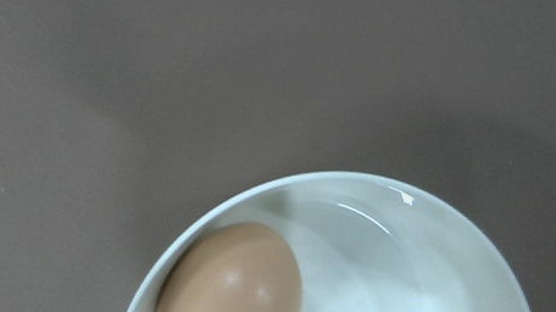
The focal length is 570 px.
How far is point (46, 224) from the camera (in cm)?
19.0
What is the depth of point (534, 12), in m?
0.205
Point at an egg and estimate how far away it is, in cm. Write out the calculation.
Location: (229, 301)
Opposite edges: (159, 298), (300, 298)
Apparent size = 300 - 159 = 141 px
Actual size ≈ 4.2 cm
Depth = focal length × actual size / apparent size = 570 × 4.2 / 141 = 17.0 cm
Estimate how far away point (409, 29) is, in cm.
20.1
